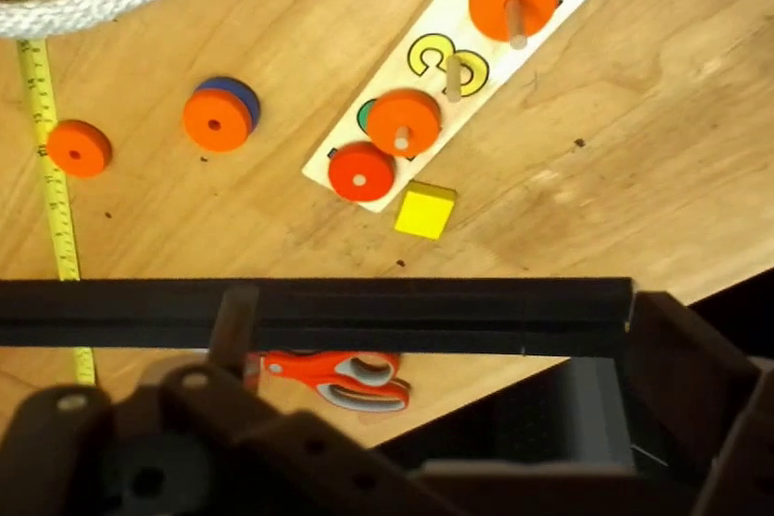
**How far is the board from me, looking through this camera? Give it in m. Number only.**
0.34

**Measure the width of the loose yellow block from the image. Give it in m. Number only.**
0.03

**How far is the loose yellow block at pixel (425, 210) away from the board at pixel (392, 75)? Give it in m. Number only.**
0.09

